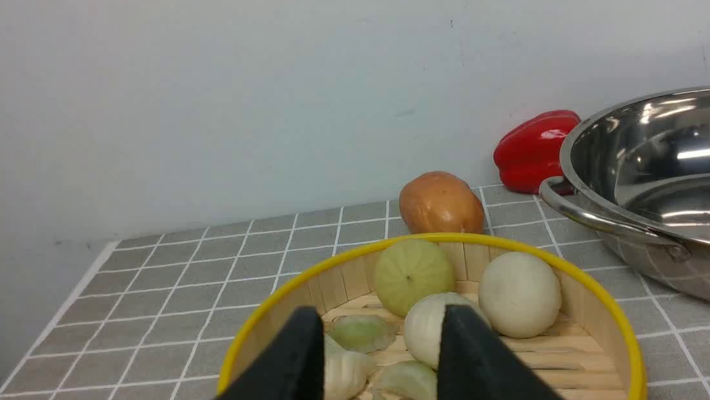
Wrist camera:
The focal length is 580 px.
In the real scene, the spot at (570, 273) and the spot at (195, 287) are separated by 0.311 m, point to point.
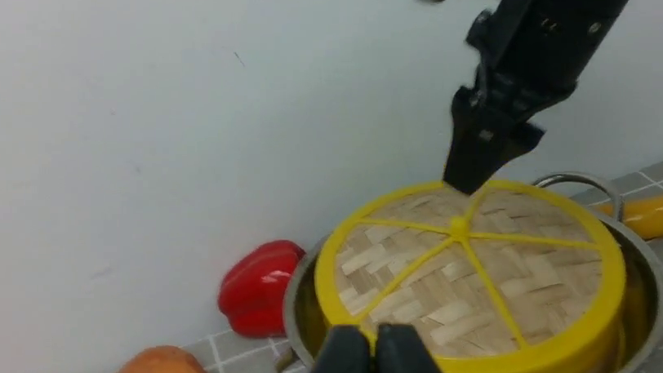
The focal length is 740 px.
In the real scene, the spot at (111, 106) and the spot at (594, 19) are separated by 0.334 m, point to point.
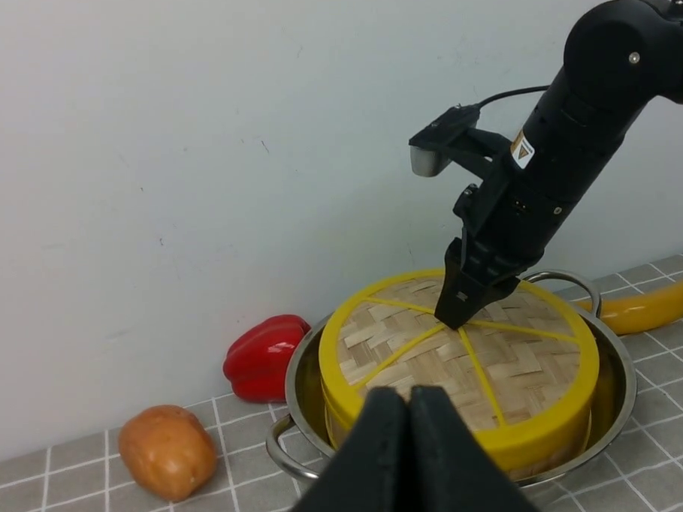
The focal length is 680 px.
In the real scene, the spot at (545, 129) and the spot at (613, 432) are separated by 0.211 m, point to point.
